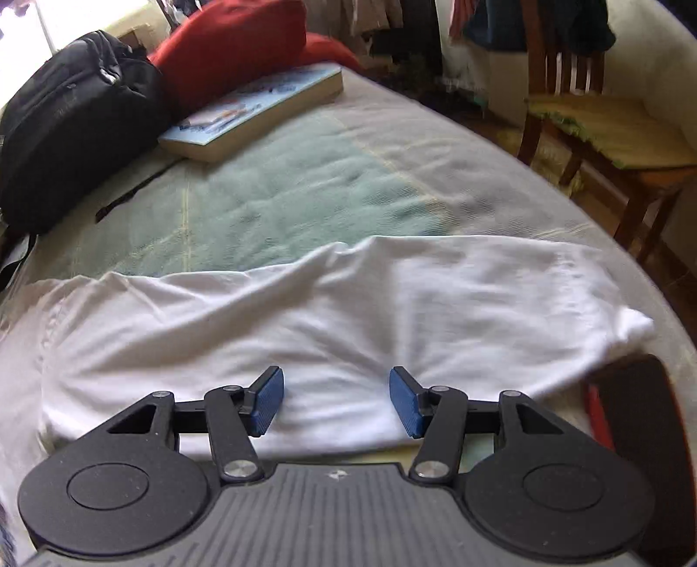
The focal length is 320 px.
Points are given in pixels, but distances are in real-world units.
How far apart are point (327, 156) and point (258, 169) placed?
0.07 meters

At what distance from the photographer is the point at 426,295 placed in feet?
0.57

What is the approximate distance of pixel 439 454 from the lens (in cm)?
6.1

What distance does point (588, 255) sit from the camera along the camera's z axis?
17.8cm

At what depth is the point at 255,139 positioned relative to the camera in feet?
1.16

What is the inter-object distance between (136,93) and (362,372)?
0.47 metres

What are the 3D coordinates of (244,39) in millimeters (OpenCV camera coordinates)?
(-177, -495, 450)

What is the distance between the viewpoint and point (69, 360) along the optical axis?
18.6 centimetres

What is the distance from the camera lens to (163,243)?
258mm

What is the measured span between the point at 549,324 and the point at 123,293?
301mm

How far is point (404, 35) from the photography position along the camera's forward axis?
118.4cm

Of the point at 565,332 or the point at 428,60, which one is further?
the point at 428,60

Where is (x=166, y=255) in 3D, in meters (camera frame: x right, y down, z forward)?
(-0.145, -0.038, 0.246)

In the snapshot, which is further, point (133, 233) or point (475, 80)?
point (475, 80)

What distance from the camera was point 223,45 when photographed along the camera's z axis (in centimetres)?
44.4

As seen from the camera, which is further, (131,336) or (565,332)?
(131,336)

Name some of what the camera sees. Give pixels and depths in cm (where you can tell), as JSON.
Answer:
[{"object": "wooden chair", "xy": [610, 127]}, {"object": "green bedspread", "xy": [283, 196], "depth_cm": 26.2}, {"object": "rumpled white sleeve", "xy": [348, 305], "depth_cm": 18.0}]

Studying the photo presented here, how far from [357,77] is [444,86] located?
1.32 meters
